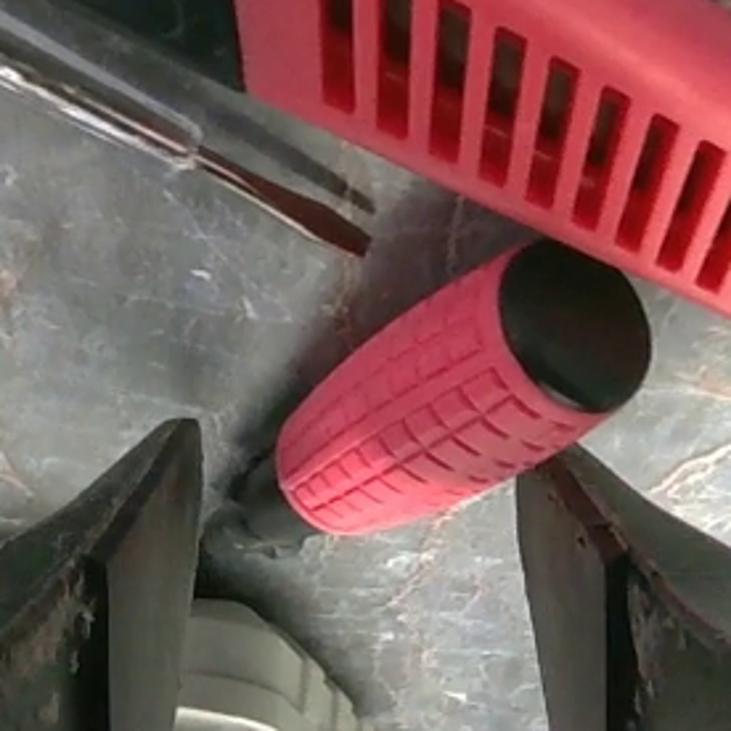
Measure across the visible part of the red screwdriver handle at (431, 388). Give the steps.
Physical size ≈ 2.1 cm
Endpoints: (390, 321), (492, 485)
Size in the image = √((492 - 390)² + (485 - 321)²) = 193 px
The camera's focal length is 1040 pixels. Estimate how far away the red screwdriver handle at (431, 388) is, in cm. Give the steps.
Distance = focal length × physical size / size in the image = 1040 × 2.1 / 193 = 11.3 cm
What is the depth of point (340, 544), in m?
0.191
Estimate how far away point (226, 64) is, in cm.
8.0
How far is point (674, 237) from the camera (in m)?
0.094
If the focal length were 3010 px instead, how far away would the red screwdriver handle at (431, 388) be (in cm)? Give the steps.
Distance = focal length × physical size / size in the image = 3010 × 2.1 / 193 = 32.8 cm
